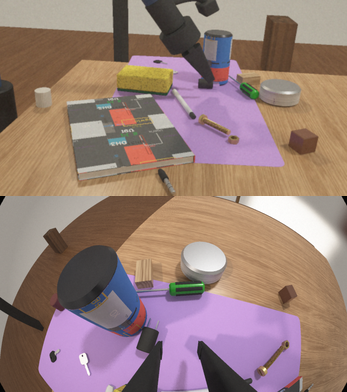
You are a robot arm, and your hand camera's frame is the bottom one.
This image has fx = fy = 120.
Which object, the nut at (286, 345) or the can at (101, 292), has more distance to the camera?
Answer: The nut
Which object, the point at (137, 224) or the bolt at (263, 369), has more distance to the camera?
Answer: The point at (137, 224)
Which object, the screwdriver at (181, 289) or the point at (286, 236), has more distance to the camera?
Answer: The point at (286, 236)
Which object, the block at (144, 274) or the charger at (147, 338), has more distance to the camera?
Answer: The block
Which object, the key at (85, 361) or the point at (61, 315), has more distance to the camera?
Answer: The point at (61, 315)
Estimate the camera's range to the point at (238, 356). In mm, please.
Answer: 150 mm
